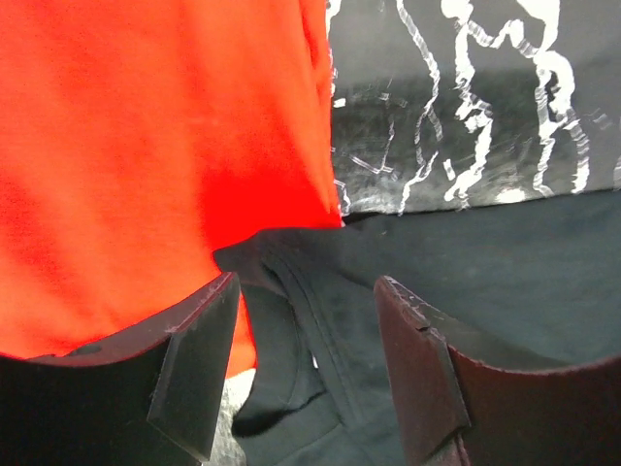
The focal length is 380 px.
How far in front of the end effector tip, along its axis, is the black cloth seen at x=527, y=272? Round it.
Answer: 5 cm
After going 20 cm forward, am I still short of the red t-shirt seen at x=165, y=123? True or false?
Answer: false
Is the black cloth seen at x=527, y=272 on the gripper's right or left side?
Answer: right
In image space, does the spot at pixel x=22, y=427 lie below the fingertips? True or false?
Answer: true
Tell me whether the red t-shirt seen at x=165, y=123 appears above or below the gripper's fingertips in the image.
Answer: above
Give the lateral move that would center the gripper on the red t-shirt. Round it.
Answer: left by 7 cm
